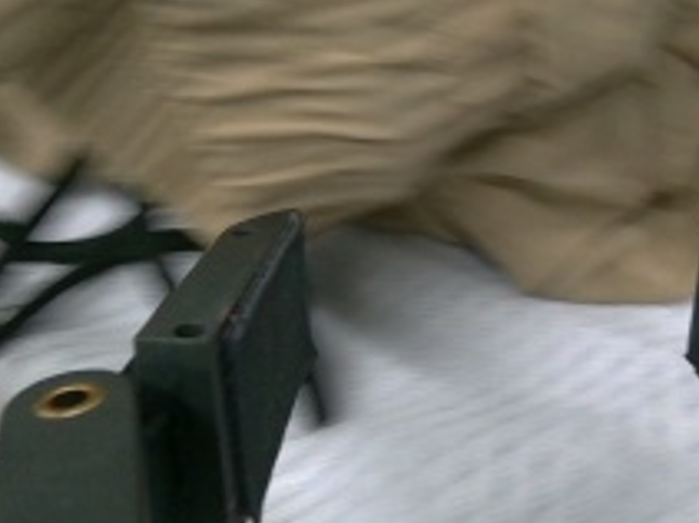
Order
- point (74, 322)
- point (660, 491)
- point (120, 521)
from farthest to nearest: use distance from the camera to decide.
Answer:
point (74, 322), point (660, 491), point (120, 521)

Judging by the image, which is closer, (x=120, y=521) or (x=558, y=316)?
(x=120, y=521)

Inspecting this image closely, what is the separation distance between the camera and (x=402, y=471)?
5.83 inches

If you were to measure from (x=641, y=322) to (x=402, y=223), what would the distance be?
6.2cm

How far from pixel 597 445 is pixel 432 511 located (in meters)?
0.036

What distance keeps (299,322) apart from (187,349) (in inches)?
1.14

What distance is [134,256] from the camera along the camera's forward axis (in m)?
0.188

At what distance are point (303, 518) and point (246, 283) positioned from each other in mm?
79

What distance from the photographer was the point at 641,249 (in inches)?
6.21

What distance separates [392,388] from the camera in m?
0.159

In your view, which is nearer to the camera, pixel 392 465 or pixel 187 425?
pixel 187 425

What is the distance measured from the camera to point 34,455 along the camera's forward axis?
0.065 m

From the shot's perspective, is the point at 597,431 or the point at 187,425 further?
the point at 597,431

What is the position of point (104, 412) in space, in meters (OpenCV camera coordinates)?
(-0.022, 0.014, 0.069)

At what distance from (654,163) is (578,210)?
0.063 ft

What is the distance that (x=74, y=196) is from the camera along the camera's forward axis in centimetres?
20.6

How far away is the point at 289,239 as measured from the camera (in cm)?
9.5

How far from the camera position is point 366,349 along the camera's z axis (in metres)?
0.166

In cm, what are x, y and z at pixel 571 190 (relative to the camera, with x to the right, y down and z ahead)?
(4.8, -1.5, 15.0)

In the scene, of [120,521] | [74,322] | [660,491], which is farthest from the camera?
[74,322]

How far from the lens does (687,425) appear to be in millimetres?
141

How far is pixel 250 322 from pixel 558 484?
0.089 m

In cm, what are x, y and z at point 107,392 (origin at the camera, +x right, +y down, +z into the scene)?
(-2.3, 1.2, 7.2)
